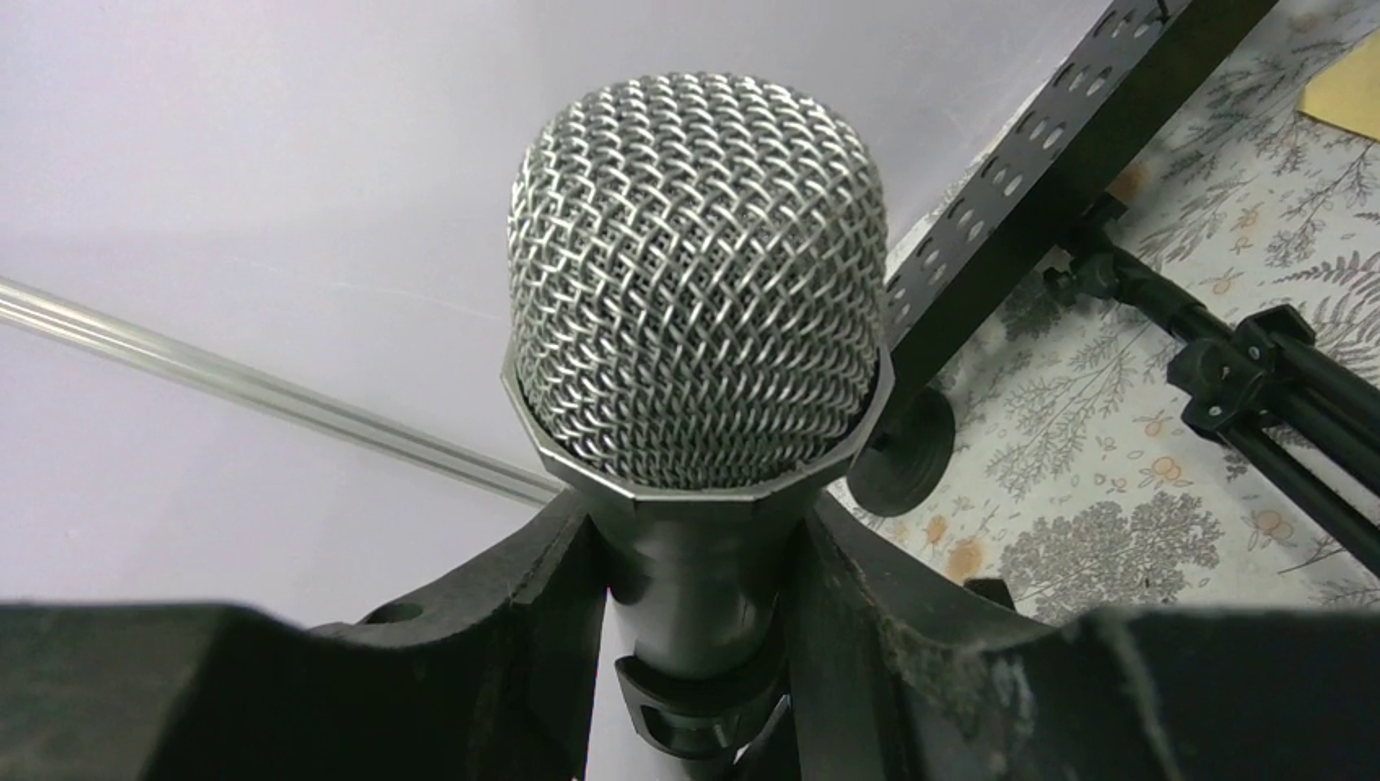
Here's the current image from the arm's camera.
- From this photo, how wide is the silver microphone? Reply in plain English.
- The real-world width of the silver microphone is close to 1.9 inches.
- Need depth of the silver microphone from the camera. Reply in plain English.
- The silver microphone is at a depth of 2.9 inches.
